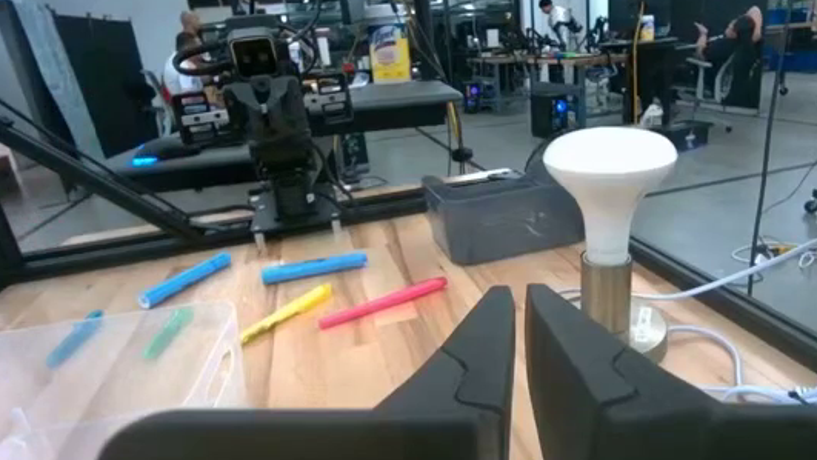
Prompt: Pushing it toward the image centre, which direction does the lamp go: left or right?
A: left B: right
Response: A

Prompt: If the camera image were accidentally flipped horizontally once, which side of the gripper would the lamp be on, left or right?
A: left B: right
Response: A

